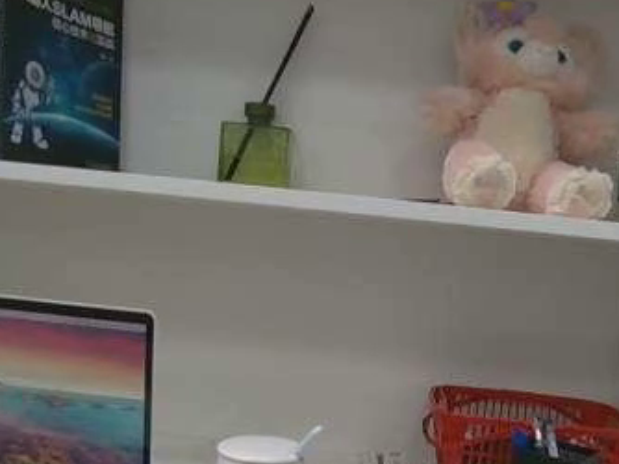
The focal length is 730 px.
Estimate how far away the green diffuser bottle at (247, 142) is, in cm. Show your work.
True size ≈ 8.9 cm
Edge pixels: (221, 141), (290, 146)
Size in pixels = √((290 - 221)² + (146 - 141)²) = 69 px
Distance = focal length · true size / size in pixels = 730 · 8.9 / 69 = 94.2 cm
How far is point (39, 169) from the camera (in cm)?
68.0
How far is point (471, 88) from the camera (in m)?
0.882
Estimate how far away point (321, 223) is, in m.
0.861
